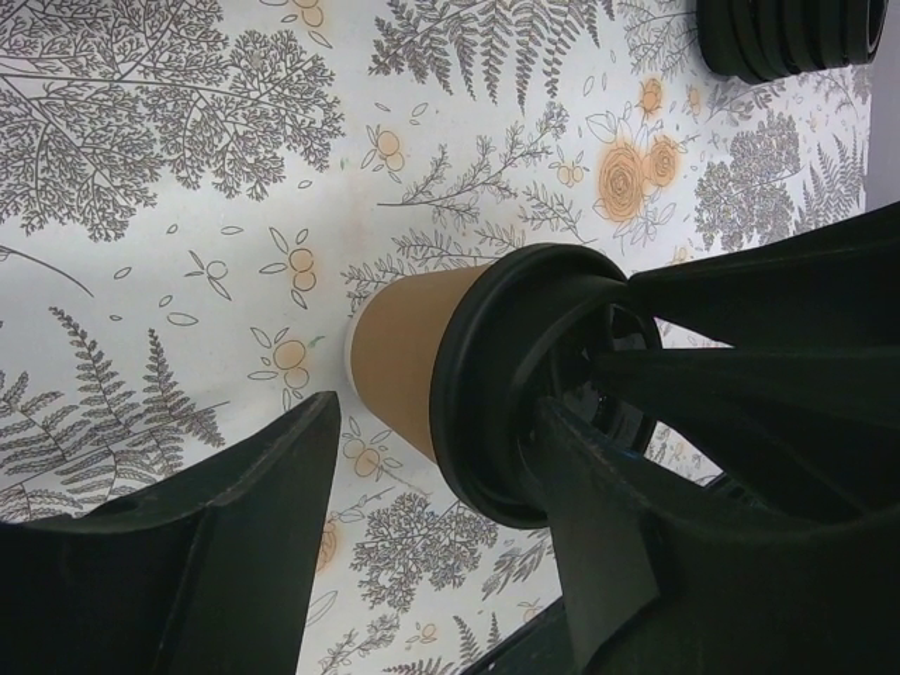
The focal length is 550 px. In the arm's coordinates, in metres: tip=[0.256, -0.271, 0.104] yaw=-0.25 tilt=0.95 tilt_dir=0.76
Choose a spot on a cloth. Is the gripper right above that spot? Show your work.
Cloth: at (227, 168)
Going straight down, the gripper lands at: (434, 409)
Offset right in the picture ~ -0.028 m
Offset up in the picture ~ 0.072 m
Picture right, in the arm's axes = (cos(yaw), sin(yaw)) = (cos(-0.25), sin(-0.25)) = (0.969, -0.247)
Picture up, in the arm's axes = (-sin(yaw), cos(yaw)) = (0.247, 0.969)
Move = offset right * picture right + offset up * picture up = -0.028 * (0.969, -0.247) + 0.072 * (0.247, 0.969) = (-0.009, 0.077) m
Goal = tip + move = (0.256, -0.271) + (-0.009, 0.077) = (0.247, -0.194) m
Length of the move = sqrt((-0.009)**2 + 0.077**2) = 0.078 m
Lined up (within 0.02 m)? 0.078 >= 0.02, so no
